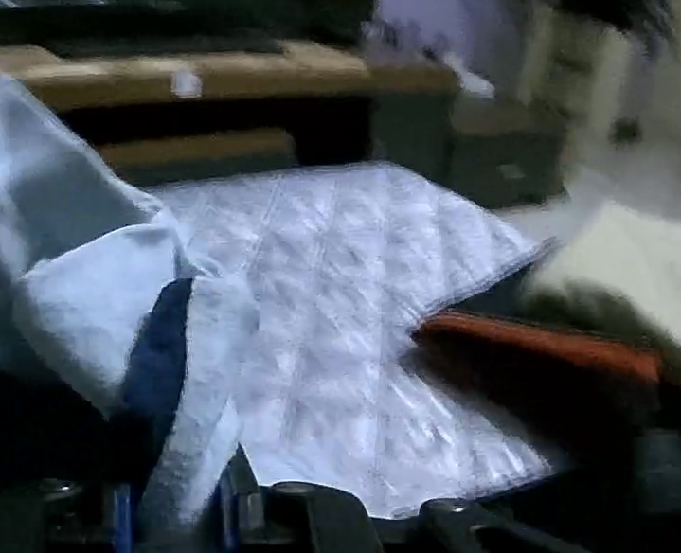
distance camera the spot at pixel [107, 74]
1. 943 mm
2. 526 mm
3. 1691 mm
1.
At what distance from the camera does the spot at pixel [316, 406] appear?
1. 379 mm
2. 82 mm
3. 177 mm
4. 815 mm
1.
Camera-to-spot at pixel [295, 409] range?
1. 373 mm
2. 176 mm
1.
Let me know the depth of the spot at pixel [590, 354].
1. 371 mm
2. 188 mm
1.
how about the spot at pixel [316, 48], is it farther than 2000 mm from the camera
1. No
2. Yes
1.
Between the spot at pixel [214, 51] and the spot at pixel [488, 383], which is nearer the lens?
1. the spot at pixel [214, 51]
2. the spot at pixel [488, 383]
2.
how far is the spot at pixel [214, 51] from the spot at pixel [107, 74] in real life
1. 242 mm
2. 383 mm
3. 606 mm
1.
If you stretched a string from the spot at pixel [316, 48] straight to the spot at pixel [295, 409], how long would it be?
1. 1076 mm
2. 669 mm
1.
